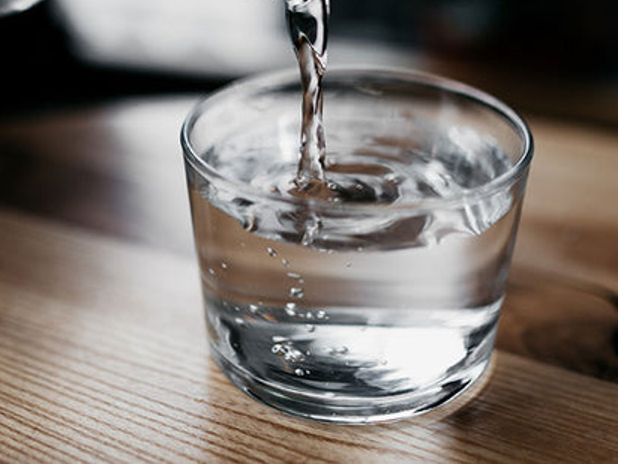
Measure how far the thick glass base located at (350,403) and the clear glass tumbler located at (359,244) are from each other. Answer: 44 millimeters
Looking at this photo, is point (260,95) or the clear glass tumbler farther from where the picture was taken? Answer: point (260,95)
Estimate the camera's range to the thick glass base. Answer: 334 millimeters
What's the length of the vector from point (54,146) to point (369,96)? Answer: 134 millimeters
